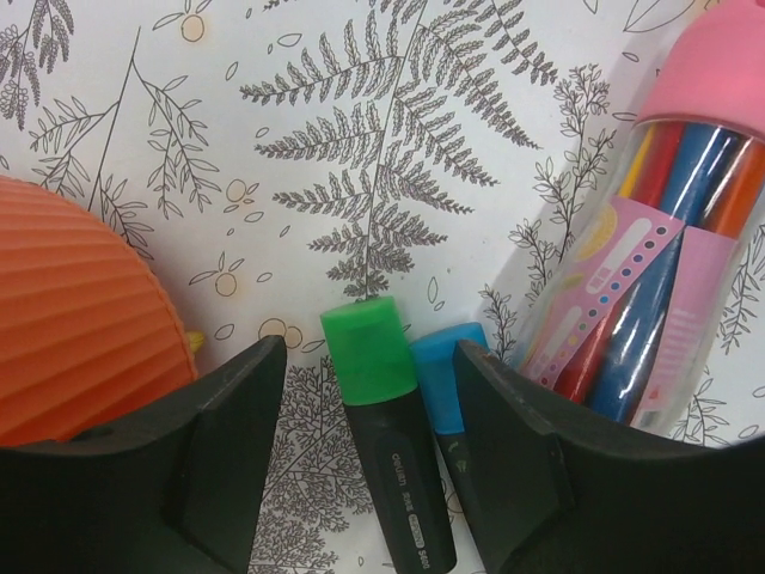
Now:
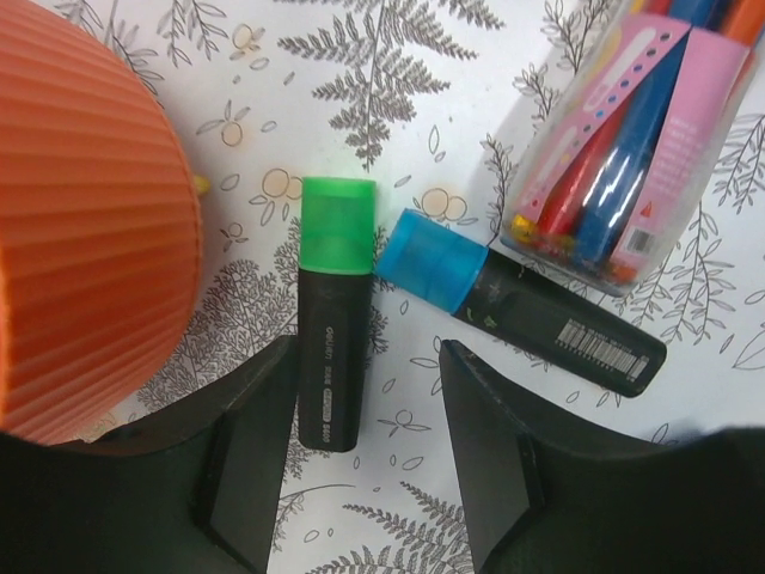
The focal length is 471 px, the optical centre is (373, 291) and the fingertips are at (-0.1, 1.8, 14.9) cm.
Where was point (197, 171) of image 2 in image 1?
[190, 322]
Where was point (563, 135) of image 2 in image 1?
[567, 312]
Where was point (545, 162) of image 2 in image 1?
[551, 335]
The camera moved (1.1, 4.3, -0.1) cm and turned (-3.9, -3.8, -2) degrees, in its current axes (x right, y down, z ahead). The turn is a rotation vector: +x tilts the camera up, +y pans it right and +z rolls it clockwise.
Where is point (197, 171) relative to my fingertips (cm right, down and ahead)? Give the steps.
In image 1: (190, 322)
Lens distortion: small
With the camera's turn undone = (190, 322) rotated by (3.9, 3.8, 2) degrees = (225, 284)
Shift in y = 284 − 171 = 113 px
Pixels from centre = 284 − 291 = -7 px
Depth = (focal length × move down − pixels from centre × move ahead) ÷ shift = (471 × 4.3 − (-7) × (-0.1)) ÷ 113 = (2025.3 − 0.7) ÷ 113 = 2024.6 ÷ 113 = 17.9 cm
Right of the camera = (x − centre x) × depth ÷ focal length = (197 − 373) × 17.9 ÷ 471 = -6.7 cm
Down from the camera = (y − centre y) × depth ÷ focal length = (171 − 291) × 17.9 ÷ 471 = -4.6 cm
From the fingertips = (right, down, depth) − fingertips = (-6.7, -4.6, 17.9) − (-0.1, 1.8, 14.9) = (-6.6, -6.4, 3.0) cm
Between the fingers? no
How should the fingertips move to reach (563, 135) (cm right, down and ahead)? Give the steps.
In image 1: (567, 312)
Lens distortion: small
With the camera's turn undone = (567, 312) rotated by (3.9, 3.8, 2) degrees = (604, 288)
Shift in y = 288 − 135 = 153 px
Pixels from centre = 288 − 291 = -3 px
Depth = (focal length × move down − pixels from centre × move ahead) ÷ shift = (471 × 4.3 − (-3) × (-0.1)) ÷ 153 = (2025.3 − 0.3) ÷ 153 = 2025 ÷ 153 = 13.2 cm
Right of the camera = (x − centre x) × depth ÷ focal length = (563 − 373) × 13.2 ÷ 471 = 5.3 cm
Down from the camera = (y − centre y) × depth ÷ focal length = (135 − 291) × 13.2 ÷ 471 = -4.4 cm
From the fingertips = (right, down, depth) − fingertips = (5.3, -4.4, 13.2) − (-0.1, 1.8, 14.9) = (5.4, -6.2, -1.7) cm
Between the fingers? no
